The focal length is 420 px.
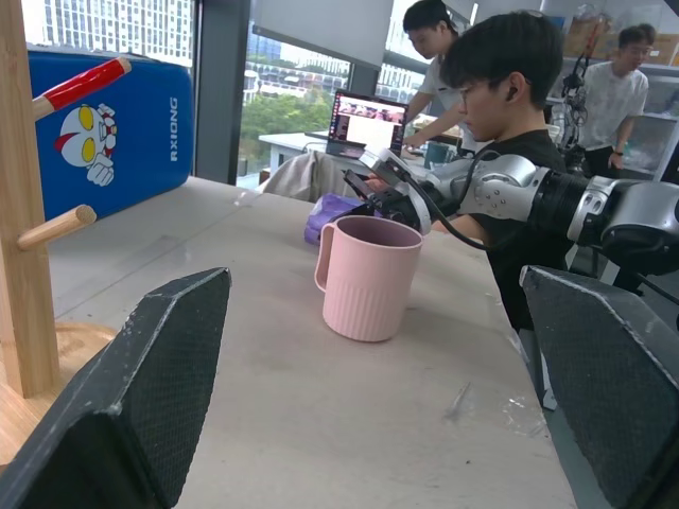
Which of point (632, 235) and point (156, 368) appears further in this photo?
point (632, 235)

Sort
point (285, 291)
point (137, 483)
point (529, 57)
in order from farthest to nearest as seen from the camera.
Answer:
point (529, 57), point (285, 291), point (137, 483)

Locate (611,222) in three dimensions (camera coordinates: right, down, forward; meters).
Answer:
(0.246, -0.030, 0.374)

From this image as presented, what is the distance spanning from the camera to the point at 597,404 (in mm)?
74

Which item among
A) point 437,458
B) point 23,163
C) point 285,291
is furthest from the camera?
point 285,291

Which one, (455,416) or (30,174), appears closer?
(30,174)

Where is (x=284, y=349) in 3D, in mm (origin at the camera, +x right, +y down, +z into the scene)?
(-44, 76, 340)

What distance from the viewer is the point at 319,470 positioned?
0.787 ft

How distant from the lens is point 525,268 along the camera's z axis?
0.108 m

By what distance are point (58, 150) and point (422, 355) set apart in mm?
403

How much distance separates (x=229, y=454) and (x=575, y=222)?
1.188 ft

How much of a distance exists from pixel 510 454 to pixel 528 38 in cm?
75.9

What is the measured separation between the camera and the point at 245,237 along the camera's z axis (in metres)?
0.544

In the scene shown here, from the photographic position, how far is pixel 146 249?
1.504 feet

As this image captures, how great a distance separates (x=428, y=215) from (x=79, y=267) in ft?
1.142

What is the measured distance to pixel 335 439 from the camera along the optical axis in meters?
0.263

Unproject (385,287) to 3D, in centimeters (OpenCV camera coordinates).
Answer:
(3.8, 2.7, 35.0)

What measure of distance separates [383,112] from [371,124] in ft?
0.194

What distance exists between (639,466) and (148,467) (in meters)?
0.074

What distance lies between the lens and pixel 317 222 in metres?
0.549

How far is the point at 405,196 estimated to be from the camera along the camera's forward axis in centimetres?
43.4

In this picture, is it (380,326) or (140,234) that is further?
(140,234)

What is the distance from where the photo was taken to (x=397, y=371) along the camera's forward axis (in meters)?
0.339
